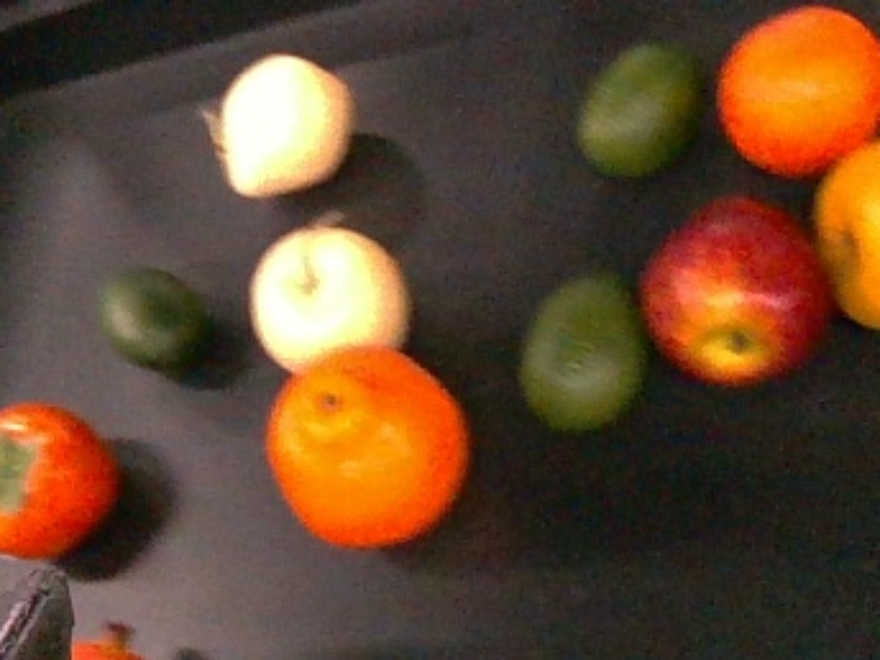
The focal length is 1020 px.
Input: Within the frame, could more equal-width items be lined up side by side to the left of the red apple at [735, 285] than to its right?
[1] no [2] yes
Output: 2
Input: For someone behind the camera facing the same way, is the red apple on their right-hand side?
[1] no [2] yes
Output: 2
